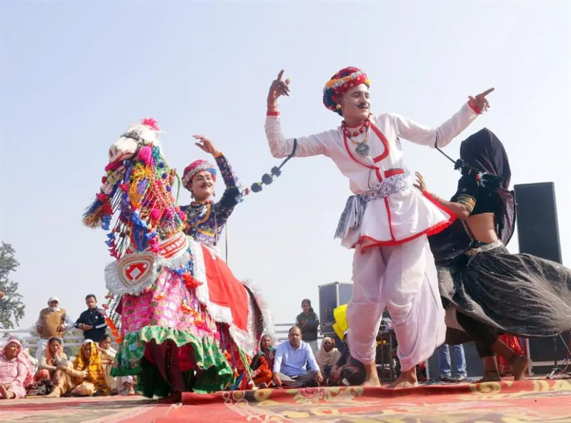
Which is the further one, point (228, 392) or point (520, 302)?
point (520, 302)

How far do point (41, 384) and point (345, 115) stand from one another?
6.48 metres

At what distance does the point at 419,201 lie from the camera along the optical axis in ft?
14.5

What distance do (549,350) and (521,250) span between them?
1655mm

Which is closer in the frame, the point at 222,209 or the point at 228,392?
the point at 228,392

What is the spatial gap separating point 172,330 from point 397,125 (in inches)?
80.0

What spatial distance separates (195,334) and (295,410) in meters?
1.99

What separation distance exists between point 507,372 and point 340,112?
4.70m

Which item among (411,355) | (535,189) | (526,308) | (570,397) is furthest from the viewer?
(535,189)

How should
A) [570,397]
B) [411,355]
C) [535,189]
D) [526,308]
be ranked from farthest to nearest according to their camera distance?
[535,189]
[526,308]
[411,355]
[570,397]

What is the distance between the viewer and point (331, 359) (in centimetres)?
1007

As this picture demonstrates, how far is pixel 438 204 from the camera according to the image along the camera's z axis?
4.62 metres

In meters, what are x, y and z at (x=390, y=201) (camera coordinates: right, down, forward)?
(0.67, -0.07, 4.38)

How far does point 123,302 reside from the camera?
4.66m

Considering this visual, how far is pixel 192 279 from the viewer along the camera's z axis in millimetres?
4805

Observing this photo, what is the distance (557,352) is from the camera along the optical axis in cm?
789

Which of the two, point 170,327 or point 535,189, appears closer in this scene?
point 170,327

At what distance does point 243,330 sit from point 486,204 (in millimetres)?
2212

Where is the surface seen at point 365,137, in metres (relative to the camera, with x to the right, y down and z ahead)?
(0.53, -0.49, 4.57)

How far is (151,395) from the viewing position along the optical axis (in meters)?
4.92

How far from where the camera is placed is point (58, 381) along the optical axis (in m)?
9.26

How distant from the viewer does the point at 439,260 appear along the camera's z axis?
5.67 meters

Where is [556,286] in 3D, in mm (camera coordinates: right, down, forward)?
(2067, 575, 5273)
